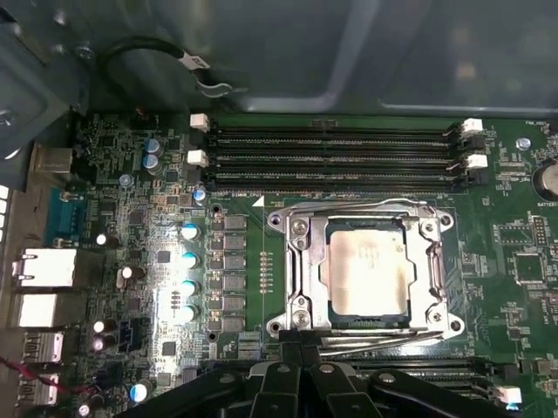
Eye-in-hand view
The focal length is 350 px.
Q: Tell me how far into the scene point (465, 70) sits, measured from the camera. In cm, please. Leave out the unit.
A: 16.5
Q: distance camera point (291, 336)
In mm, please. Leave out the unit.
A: 160
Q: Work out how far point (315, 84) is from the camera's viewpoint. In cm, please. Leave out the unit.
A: 18.2
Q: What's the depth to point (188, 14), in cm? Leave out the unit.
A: 13.4
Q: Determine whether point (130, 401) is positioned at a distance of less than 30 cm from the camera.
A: Yes.
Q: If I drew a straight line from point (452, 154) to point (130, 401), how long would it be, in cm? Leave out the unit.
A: 21.3
